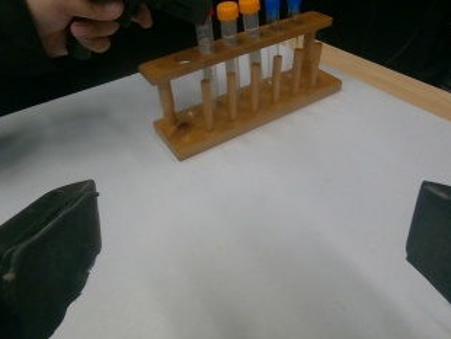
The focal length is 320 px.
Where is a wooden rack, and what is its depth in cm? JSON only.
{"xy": [256, 104], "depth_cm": 35.9}
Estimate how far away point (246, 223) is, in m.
0.275
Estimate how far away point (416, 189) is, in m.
0.288
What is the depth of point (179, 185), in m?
0.313
